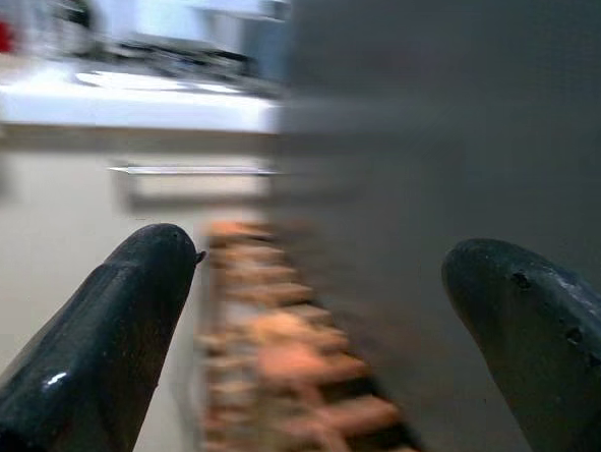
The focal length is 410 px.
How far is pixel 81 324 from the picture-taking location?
0.198 feet

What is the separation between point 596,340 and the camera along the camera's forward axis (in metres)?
0.06

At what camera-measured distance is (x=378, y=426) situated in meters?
0.30

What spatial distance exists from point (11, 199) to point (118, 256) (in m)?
0.48

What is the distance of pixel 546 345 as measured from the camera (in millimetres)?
70

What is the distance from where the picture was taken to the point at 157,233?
88mm

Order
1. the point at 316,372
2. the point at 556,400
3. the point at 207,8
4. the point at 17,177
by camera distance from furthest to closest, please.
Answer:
the point at 207,8 → the point at 17,177 → the point at 316,372 → the point at 556,400

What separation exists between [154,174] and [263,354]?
27.4 cm

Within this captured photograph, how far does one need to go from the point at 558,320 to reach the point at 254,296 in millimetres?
382

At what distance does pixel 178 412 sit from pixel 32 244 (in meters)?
0.38

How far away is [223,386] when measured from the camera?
0.66 m

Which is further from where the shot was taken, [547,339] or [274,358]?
[274,358]

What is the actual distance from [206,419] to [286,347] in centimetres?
44.4

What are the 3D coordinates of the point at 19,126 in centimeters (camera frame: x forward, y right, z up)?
(42.7, -30.4, 10.7)

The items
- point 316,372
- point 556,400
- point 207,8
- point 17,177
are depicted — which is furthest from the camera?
point 207,8

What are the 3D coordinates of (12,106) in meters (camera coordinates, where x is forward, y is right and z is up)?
(0.409, -0.299, 0.124)

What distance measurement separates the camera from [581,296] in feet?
0.22

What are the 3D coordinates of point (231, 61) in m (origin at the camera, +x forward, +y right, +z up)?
(0.829, -0.143, 0.339)

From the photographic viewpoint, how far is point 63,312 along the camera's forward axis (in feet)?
0.21

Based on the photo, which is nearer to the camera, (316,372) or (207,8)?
(316,372)

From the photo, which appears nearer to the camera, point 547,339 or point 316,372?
point 547,339

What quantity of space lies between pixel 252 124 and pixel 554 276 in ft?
1.53

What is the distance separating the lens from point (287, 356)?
0.34 m
